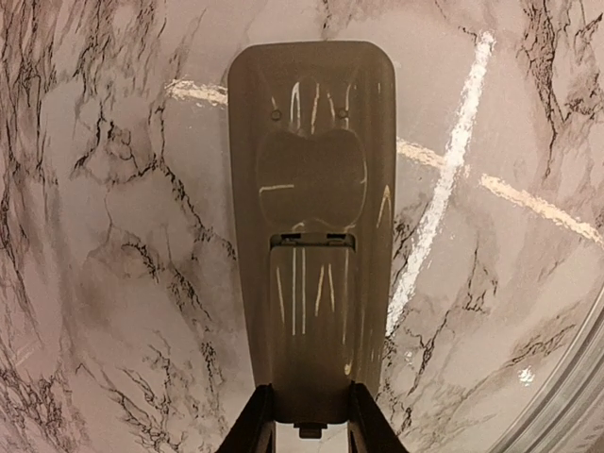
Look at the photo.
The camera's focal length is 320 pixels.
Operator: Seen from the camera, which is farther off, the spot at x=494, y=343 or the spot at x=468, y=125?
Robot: spot at x=494, y=343
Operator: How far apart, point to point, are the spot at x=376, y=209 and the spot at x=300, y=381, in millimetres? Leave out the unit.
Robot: 54
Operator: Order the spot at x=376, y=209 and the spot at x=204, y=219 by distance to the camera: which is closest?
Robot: spot at x=376, y=209
